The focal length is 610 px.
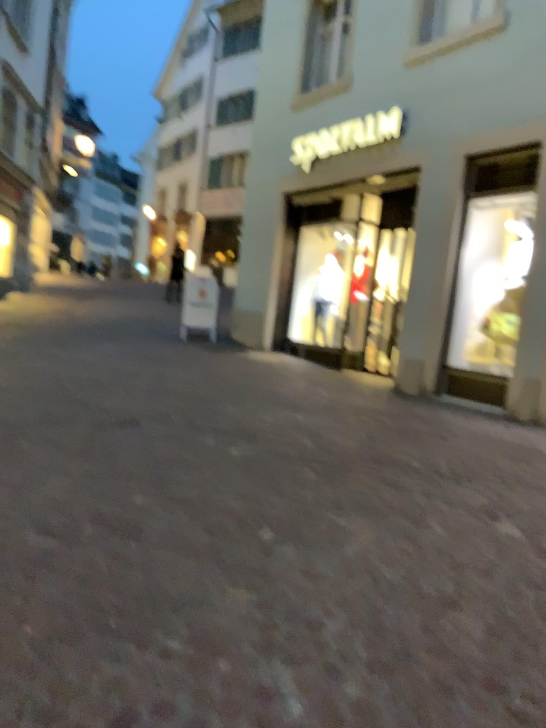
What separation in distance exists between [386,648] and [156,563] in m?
1.04

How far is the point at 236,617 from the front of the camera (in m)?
2.21

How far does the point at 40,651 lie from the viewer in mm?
1995

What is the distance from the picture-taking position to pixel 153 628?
2127 mm

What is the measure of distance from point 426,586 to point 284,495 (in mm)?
1090

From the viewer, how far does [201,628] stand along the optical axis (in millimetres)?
2133

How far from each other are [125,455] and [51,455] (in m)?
0.47

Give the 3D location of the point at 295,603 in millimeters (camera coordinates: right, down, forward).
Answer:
(91, 942, 2324)

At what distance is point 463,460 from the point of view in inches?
163

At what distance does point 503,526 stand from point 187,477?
1.76 m

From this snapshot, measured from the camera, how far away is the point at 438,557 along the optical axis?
274 cm

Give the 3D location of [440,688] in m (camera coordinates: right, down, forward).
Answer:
(0.52, 1.03, 1.88)

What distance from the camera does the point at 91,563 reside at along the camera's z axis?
101 inches

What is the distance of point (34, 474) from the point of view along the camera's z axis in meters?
3.57

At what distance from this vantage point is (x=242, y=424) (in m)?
4.71

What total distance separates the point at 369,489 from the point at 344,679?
65.9 inches

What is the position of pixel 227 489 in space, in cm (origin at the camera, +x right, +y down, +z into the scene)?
(-25, 76, 346)
